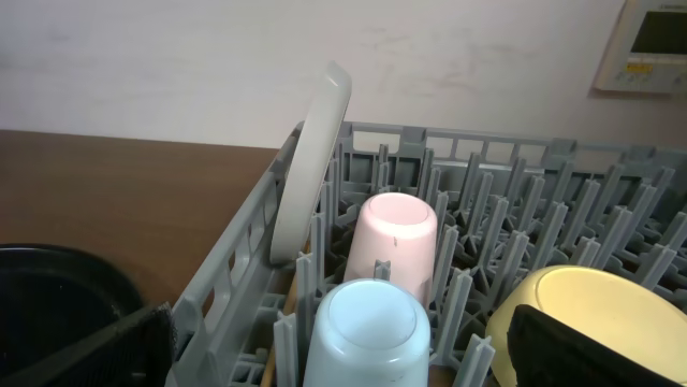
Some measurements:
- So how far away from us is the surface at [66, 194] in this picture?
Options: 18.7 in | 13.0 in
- 18.7 in
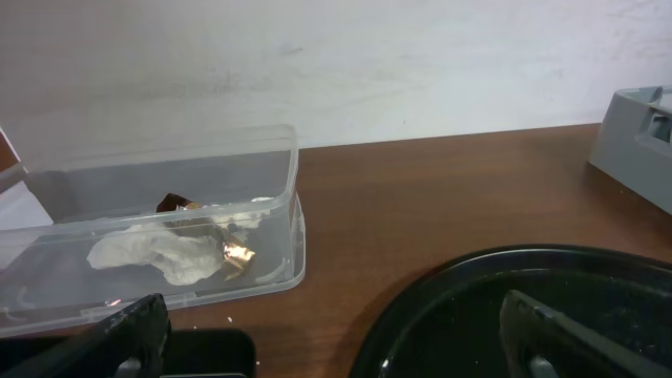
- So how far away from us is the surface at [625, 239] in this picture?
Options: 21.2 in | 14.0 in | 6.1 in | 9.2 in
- 14.0 in
